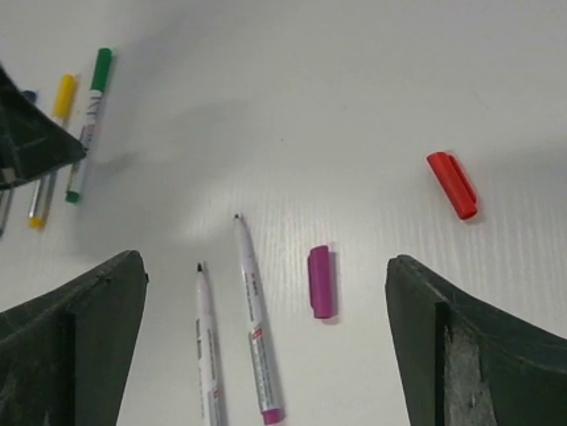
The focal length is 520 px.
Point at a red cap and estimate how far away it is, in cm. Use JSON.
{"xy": [443, 163], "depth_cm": 29.8}
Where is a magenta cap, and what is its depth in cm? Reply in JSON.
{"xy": [320, 271], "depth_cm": 30.5}
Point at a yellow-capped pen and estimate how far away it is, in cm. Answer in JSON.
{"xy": [38, 213], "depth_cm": 42.4}
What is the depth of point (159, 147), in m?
0.401
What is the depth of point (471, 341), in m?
0.083
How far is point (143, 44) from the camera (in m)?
0.448
